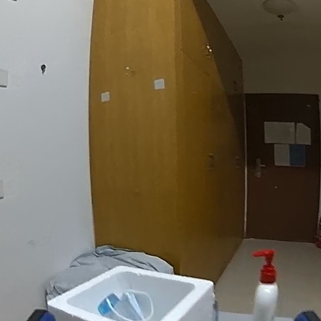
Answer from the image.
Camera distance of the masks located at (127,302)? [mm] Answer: Depth: 355 mm.
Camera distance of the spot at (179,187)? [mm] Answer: Depth: 1552 mm.
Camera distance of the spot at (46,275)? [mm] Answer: Depth: 1337 mm.
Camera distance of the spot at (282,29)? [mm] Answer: Depth: 2652 mm.
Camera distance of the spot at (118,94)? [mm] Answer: Depth: 1671 mm.
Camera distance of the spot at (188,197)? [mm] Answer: Depth: 1675 mm.
